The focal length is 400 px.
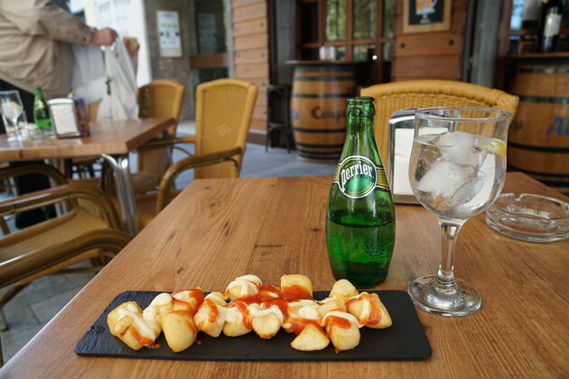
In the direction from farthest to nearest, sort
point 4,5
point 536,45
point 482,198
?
point 536,45, point 4,5, point 482,198

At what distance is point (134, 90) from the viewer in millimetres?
2498

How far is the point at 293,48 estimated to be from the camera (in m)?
5.00

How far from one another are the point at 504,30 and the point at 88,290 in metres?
3.68

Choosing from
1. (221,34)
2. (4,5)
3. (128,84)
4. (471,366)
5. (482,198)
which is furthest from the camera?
(221,34)

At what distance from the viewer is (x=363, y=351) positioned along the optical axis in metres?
0.39

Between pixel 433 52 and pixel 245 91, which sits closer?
pixel 245 91

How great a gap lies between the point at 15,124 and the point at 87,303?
1.83m

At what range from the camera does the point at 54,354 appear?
41 cm

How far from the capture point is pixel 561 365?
375 mm

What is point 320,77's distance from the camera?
3932 millimetres

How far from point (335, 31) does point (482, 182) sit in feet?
15.2

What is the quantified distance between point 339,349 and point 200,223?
0.45m

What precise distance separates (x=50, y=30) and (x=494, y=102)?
82.0 inches

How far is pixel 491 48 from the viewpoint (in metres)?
3.29

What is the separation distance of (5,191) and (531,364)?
13.5 ft

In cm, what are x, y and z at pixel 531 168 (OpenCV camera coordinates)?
(158, -14, 256)

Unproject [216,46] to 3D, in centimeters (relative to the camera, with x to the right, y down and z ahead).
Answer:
(-149, -314, 875)

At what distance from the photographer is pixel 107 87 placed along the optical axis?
243 centimetres

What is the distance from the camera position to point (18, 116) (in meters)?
1.94

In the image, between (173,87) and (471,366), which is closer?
(471,366)

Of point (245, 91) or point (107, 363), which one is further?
point (245, 91)

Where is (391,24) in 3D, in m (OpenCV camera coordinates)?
(1.13, -1.74, 4.21)
